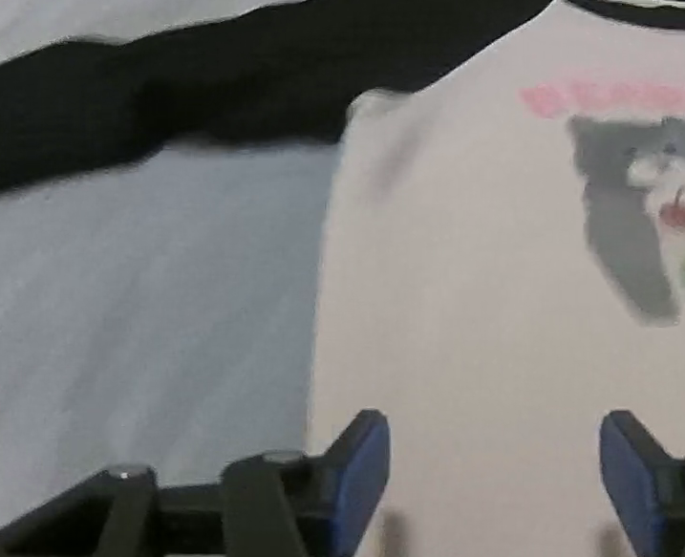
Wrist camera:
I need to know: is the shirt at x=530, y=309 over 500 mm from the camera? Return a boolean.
false
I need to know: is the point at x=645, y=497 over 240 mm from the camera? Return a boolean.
false
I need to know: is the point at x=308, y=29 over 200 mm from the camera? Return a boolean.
true
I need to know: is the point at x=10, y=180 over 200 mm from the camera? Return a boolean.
true
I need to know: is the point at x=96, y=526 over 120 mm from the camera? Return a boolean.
false
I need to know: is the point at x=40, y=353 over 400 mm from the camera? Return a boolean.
false
